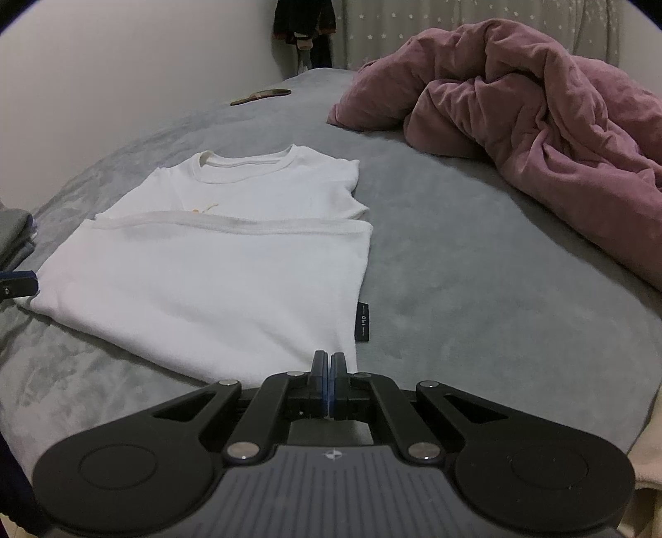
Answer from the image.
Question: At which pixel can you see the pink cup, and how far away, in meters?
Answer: Not visible

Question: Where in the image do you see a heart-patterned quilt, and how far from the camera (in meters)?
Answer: Can't see any heart-patterned quilt

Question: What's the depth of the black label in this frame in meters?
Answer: About 0.186m

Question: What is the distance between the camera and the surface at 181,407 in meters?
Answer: About 0.072m

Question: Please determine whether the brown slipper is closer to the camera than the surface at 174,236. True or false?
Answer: No brown slipper in view

